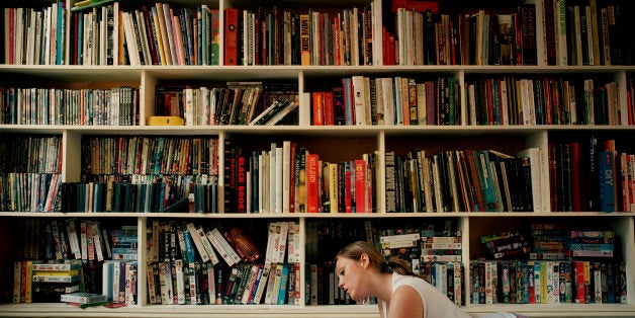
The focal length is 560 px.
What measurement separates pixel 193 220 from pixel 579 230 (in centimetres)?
201

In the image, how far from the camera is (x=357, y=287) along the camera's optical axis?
2.20 meters

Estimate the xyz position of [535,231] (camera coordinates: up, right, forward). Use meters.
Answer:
(-0.38, 1.14, 2.94)

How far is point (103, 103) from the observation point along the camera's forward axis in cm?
289

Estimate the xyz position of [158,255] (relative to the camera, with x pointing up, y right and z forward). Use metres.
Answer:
(-0.50, -0.82, 2.89)

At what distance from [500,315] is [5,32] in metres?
2.69

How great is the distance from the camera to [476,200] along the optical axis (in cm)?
281

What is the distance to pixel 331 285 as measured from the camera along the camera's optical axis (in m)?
2.83

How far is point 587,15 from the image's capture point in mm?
2834

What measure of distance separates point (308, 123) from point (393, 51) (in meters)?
0.57

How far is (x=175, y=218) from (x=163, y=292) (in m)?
0.38

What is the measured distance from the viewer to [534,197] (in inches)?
110

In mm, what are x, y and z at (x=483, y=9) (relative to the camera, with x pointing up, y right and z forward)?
(857, 955, 3211)

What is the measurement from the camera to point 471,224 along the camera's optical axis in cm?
311

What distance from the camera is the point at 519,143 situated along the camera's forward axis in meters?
3.13

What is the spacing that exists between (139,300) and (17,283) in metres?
0.66

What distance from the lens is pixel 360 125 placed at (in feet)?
9.15

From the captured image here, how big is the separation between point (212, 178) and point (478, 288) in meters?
1.47
